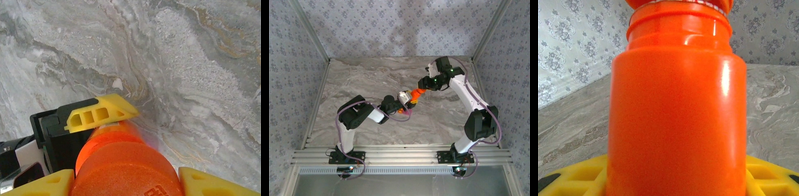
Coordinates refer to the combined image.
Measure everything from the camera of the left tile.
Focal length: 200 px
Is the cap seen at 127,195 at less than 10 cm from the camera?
Yes
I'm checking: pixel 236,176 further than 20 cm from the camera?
Yes
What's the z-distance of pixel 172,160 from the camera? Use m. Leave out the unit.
0.276
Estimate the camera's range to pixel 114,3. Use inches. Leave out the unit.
12.6
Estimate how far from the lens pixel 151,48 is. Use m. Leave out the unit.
0.290
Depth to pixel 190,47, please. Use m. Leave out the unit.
0.262
